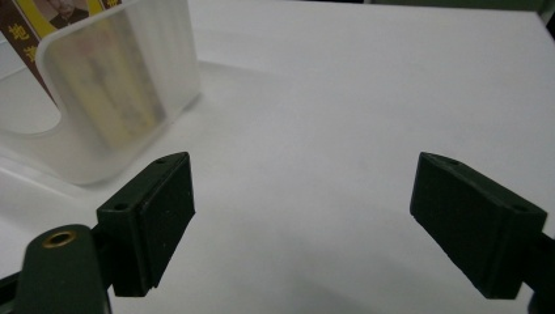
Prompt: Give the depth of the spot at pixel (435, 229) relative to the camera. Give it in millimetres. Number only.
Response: 88

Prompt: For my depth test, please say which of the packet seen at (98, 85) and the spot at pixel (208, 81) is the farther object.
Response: spot at pixel (208, 81)

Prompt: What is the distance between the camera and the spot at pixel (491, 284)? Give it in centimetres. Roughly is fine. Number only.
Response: 7

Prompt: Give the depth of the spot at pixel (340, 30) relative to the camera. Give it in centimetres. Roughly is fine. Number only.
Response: 33

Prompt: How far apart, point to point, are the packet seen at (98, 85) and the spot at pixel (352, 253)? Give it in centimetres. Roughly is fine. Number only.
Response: 16

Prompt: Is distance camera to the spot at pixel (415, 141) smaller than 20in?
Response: yes

